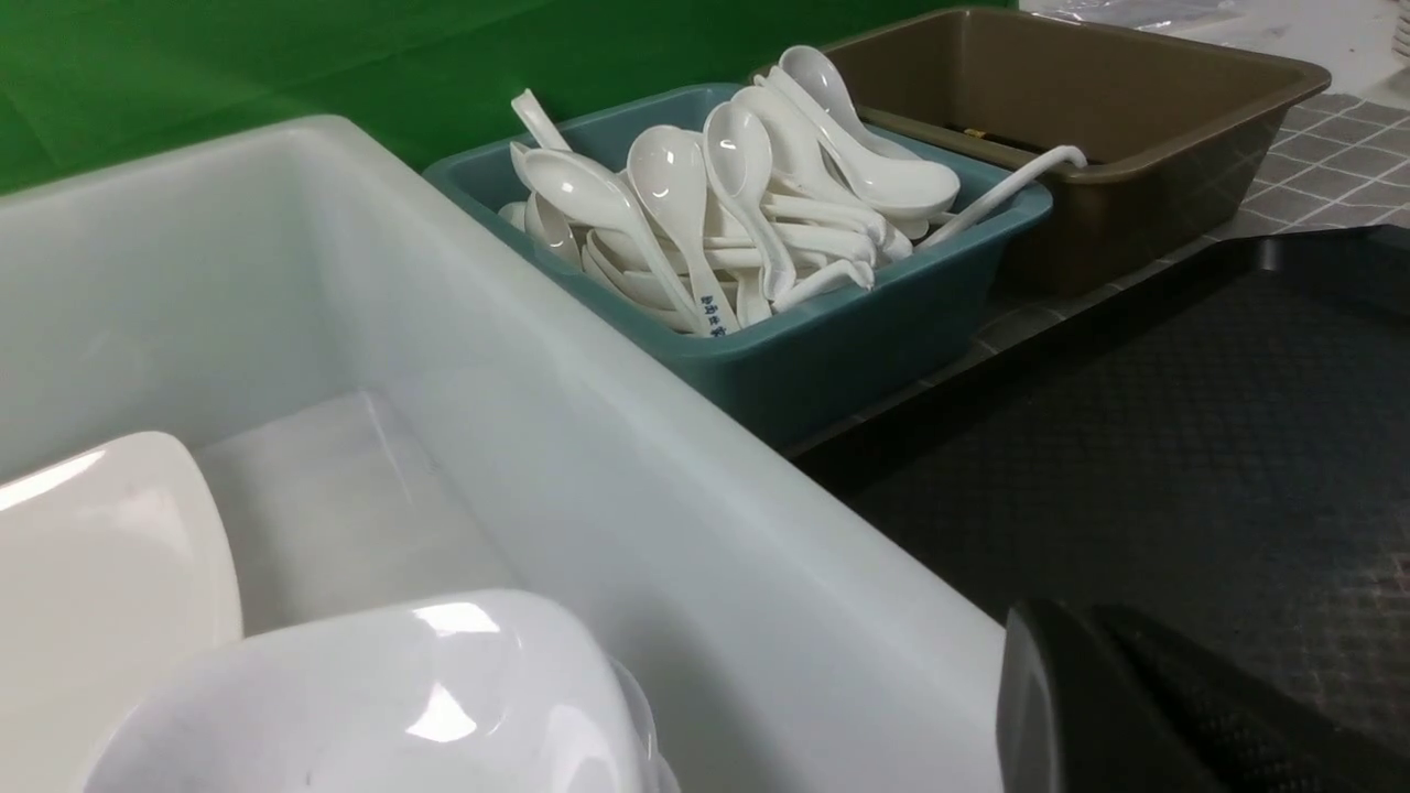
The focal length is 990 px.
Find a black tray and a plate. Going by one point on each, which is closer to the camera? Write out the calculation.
Black tray: pixel (1152, 466), depth: about 44.3 cm
Plate: pixel (447, 695), depth: about 25.5 cm
Compare the depths: 25.5 < 44.3
Answer: plate
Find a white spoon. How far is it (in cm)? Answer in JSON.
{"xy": [668, 174], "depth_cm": 52.4}
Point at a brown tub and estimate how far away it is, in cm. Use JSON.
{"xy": [1172, 106], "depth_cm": 65.9}
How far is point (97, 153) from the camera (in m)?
0.506
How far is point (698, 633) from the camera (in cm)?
27.0
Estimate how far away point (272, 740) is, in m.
0.249
